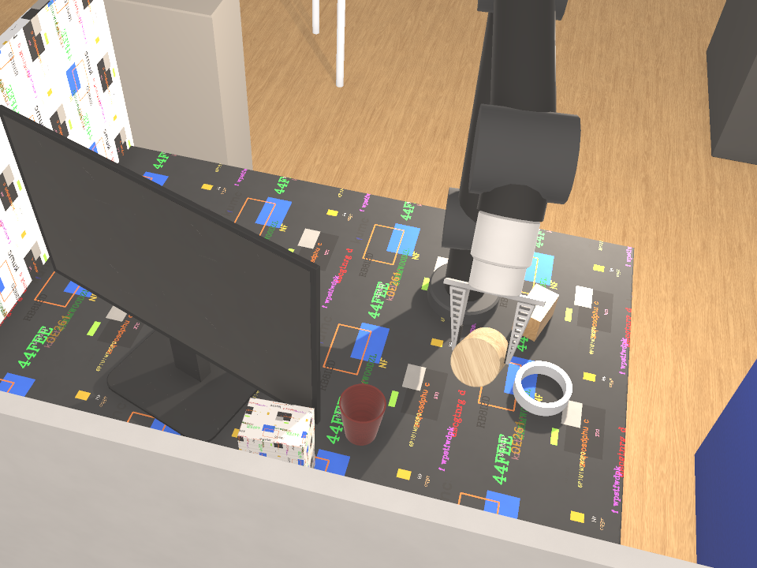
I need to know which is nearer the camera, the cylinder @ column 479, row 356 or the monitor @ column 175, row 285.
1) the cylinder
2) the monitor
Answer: 1
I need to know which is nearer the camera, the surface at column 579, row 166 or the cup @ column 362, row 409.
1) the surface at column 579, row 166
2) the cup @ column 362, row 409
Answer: 2
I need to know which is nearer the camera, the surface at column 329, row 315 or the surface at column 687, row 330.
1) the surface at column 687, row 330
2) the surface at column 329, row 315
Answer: 2
